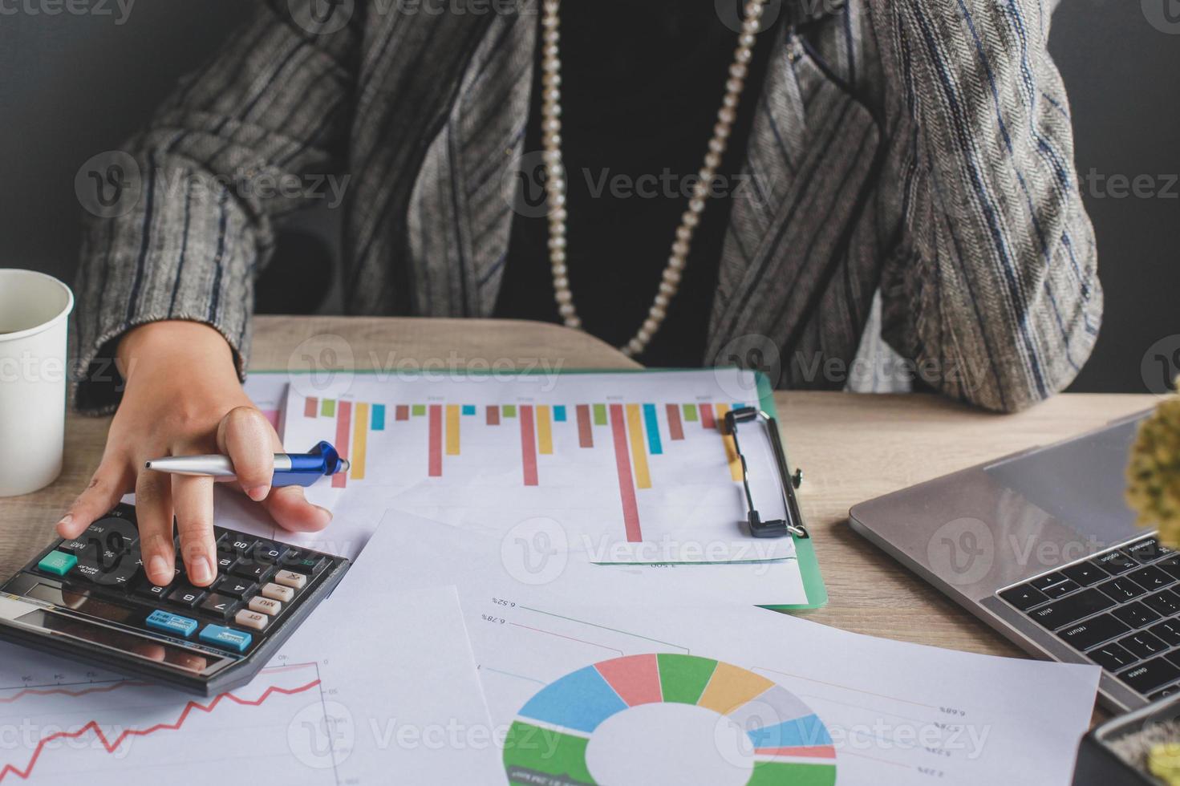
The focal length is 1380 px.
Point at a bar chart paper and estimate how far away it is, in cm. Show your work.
Location: (556, 458)
Opposite edges: (287, 433), (779, 483)
Span in pixels = √((779 - 287)² + (483 - 433)²) = 495 px
Physical span ≈ 29.5 cm
Distance from the camera = focal length · physical span / span in pixels = 1380 · 29.5 / 495 = 82.2 cm
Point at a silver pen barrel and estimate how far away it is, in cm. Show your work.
Location: (208, 465)
Opposite edges: (144, 465), (290, 464)
Span in pixels = √((290 - 144)² + (465 - 464)²) = 146 px
Physical span ≈ 7.7 cm
Distance from the camera = focal length · physical span / span in pixels = 1380 · 7.7 / 146 = 72.8 cm
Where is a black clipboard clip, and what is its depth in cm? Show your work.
Location: (784, 478)
Opposite edges: (746, 407), (786, 535)
Span in pixels = √((786 - 746)² + (535 - 407)²) = 134 px
Physical span ≈ 7.6 cm
Distance from the camera = focal length · physical span / span in pixels = 1380 · 7.6 / 134 = 78.3 cm
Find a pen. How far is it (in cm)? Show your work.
Location: (283, 466)
Opposite edges: (147, 466), (347, 466)
Span in pixels = 347 - 147 = 200 px
Physical span ≈ 11.0 cm
Distance from the camera = focal length · physical span / span in pixels = 1380 · 11.0 / 200 = 75.9 cm
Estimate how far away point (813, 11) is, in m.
0.977
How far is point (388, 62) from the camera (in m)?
1.035
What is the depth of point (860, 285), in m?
1.037
